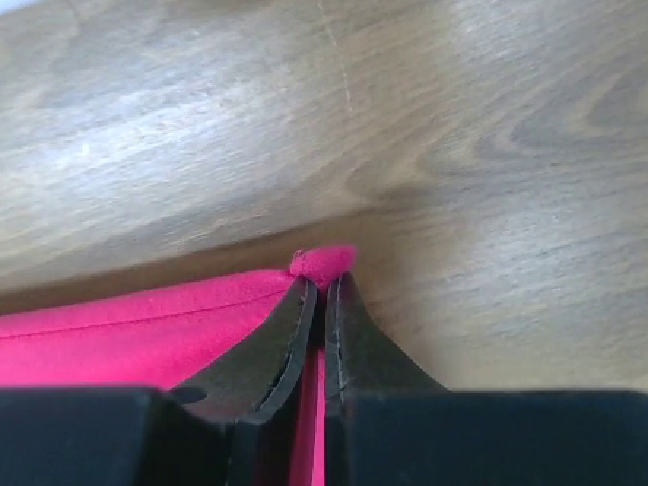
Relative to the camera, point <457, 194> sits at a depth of 6.8 inches.
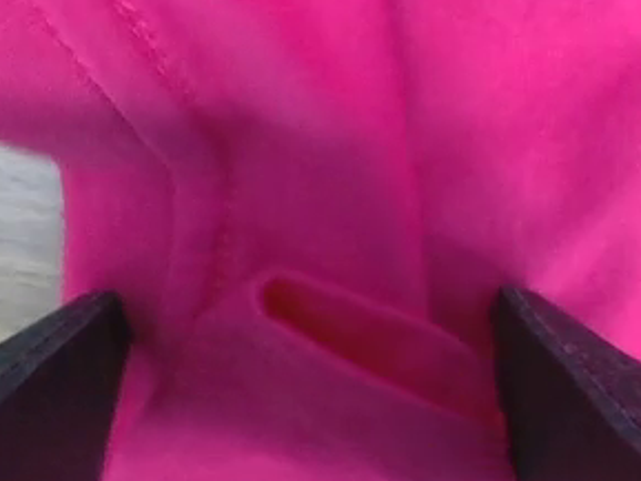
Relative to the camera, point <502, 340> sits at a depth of 5.5 inches.
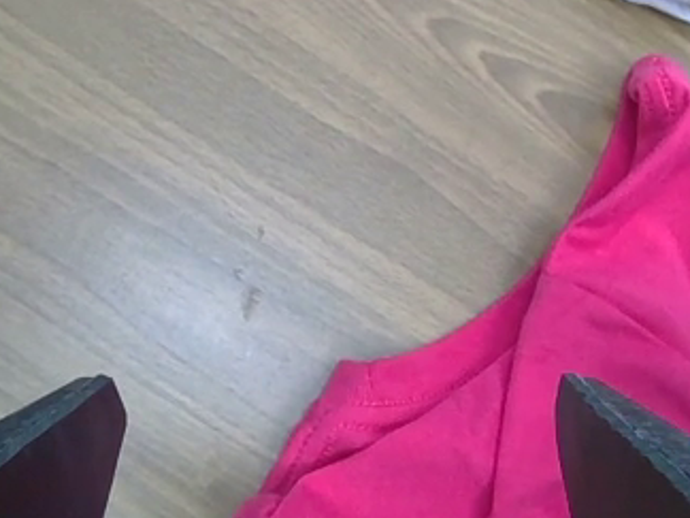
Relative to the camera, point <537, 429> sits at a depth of 11.0 inches.
